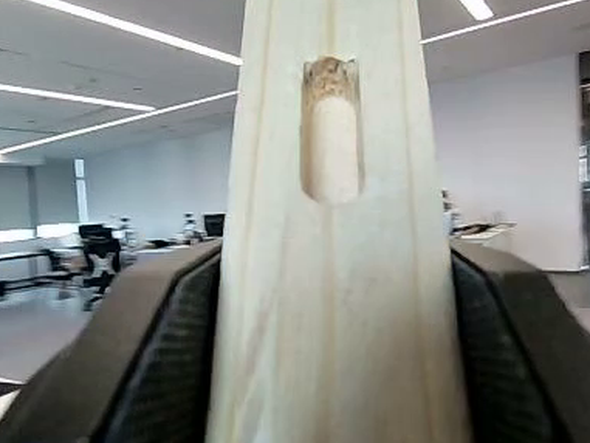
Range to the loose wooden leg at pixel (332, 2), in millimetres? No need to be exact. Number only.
96
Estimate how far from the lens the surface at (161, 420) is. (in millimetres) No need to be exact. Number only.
62
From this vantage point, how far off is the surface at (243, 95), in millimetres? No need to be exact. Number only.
90
